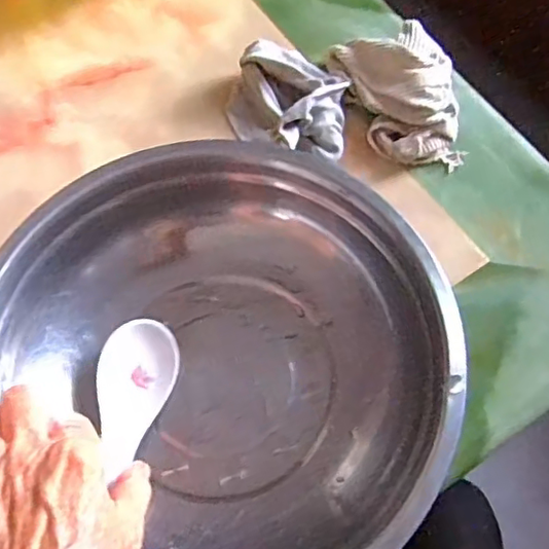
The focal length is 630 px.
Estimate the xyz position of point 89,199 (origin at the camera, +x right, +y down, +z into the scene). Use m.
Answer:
(-0.111, -0.045, 0.382)

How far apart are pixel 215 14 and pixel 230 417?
33.8cm

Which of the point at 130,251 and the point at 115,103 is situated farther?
the point at 115,103

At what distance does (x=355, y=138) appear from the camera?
0.464m

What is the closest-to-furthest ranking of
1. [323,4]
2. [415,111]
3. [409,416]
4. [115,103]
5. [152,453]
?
[409,416] < [152,453] < [415,111] < [115,103] < [323,4]

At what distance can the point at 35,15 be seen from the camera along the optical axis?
0.530 m

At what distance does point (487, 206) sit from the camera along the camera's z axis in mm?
450

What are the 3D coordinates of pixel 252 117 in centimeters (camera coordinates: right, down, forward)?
(-1.6, -11.9, 47.6)

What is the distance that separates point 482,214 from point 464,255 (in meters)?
0.039

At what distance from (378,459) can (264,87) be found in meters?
0.279

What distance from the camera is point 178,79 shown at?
1.625 feet

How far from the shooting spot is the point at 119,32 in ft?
1.718

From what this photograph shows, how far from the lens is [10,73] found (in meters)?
0.504

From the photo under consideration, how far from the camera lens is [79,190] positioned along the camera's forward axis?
1.234 feet

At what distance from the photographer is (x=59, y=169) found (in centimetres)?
46.2

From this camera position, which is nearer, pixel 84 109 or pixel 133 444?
pixel 133 444

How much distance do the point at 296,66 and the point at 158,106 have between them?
110mm

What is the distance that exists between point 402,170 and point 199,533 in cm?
27.8

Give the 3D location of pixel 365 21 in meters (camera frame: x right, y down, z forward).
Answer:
(0.077, -0.214, 0.526)

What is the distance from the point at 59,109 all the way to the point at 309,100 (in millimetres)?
197

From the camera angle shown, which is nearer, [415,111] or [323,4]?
[415,111]

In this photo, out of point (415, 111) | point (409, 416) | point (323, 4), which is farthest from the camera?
point (323, 4)

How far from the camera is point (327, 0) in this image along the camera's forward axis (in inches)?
21.18
